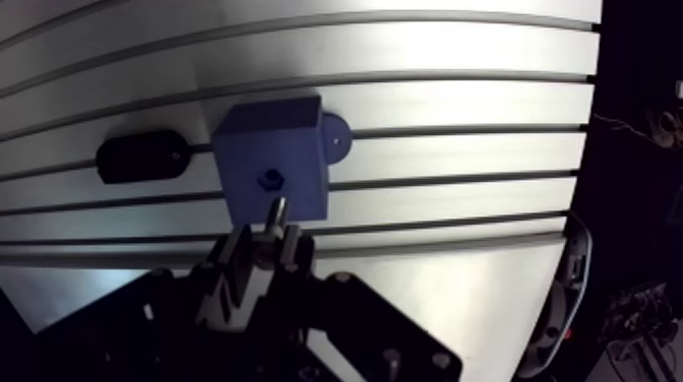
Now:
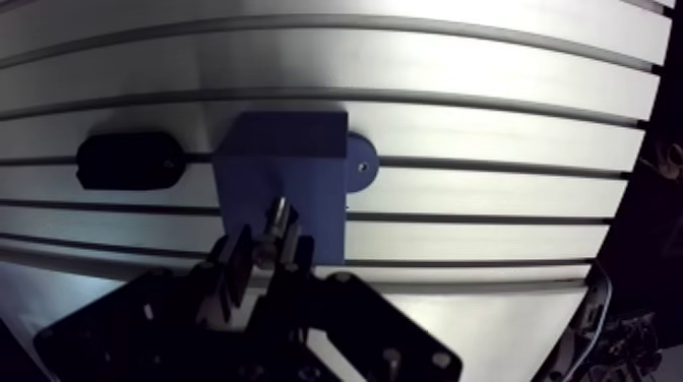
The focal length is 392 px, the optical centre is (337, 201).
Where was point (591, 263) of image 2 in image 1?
[566, 215]
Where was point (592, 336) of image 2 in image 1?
[579, 287]
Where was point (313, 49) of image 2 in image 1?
[287, 46]
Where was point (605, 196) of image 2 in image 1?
[567, 148]
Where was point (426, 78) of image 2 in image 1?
[383, 60]
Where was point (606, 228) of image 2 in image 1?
[574, 179]
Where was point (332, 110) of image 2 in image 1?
[308, 95]
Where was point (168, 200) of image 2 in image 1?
[178, 189]
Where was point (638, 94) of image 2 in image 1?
[582, 52]
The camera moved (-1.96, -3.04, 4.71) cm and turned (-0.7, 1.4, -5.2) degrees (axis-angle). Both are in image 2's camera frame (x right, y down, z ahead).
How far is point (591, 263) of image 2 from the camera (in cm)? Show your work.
Match in image 1: (566, 215)
Lens distortion: too large to triangulate
Depth by eye ≈ 33.5 cm
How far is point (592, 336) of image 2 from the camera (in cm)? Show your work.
Match in image 1: (579, 287)
Lens distortion: too large to triangulate
Depth by eye ≈ 35.6 cm
